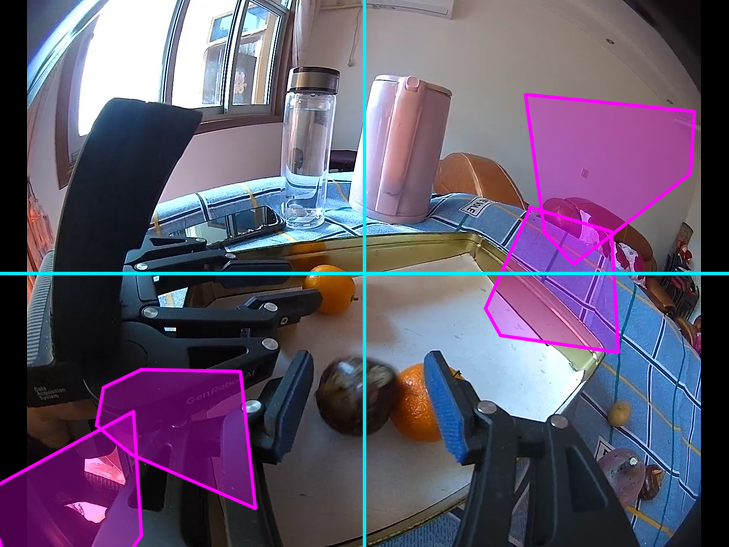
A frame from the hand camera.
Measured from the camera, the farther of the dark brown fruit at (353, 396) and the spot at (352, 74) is the spot at (352, 74).
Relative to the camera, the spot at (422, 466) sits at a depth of 12 centimeters.
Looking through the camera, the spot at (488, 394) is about 16 centimeters away.
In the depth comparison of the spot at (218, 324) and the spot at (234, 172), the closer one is the spot at (218, 324).
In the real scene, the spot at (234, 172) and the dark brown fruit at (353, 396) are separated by 168 centimeters, point to point.
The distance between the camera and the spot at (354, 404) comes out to 11 centimeters.
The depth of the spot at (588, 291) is 27 centimeters.
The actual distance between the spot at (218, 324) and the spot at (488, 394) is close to 17 centimeters.
